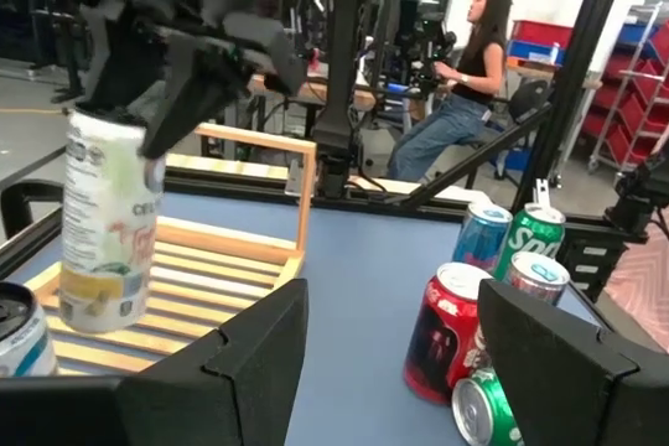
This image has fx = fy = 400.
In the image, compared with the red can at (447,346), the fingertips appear higher.
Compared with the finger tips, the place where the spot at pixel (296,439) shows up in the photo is lower.
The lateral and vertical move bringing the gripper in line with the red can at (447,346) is 67 mm to the right and 158 mm down.
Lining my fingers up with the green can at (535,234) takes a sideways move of 209 mm to the right.
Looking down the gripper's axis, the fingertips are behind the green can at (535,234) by 365 mm.
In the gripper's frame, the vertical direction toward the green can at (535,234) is down.
